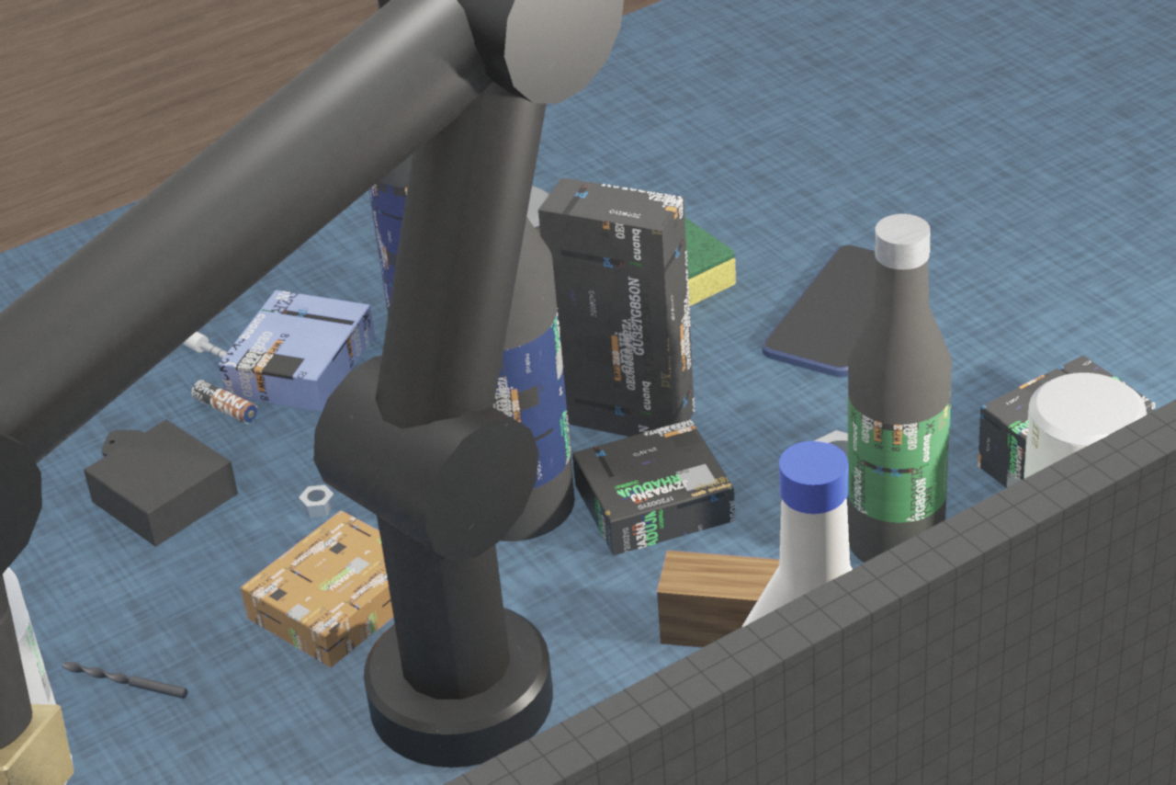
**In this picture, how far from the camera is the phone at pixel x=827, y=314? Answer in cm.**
157 centimetres

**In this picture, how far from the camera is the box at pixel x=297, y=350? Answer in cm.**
154 centimetres

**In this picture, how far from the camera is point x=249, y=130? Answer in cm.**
104 centimetres

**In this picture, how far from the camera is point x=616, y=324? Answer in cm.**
143 centimetres

